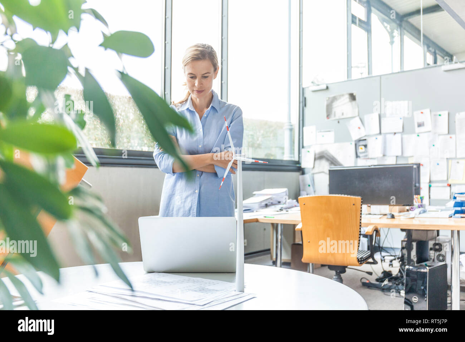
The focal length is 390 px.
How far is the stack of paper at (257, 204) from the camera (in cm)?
361.3
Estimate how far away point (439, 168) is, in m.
4.21
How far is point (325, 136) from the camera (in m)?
5.11
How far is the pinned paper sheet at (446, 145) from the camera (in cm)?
417.2
